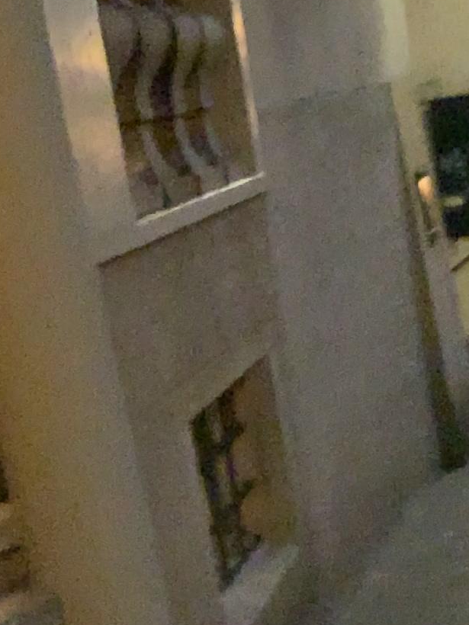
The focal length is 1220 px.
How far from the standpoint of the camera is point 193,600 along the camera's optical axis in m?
2.98

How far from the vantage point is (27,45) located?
2541 mm

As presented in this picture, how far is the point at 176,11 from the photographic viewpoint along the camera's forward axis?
3543 millimetres

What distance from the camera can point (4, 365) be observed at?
107 inches

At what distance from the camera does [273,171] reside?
13.7ft

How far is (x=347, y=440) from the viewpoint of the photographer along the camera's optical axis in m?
4.82

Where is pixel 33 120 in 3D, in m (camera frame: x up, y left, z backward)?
(0.39, 0.41, -2.55)

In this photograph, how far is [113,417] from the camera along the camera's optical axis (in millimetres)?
2720

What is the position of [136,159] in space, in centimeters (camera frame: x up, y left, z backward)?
(37, 24, -306)

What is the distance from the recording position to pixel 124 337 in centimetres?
281

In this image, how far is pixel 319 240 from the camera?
15.3ft
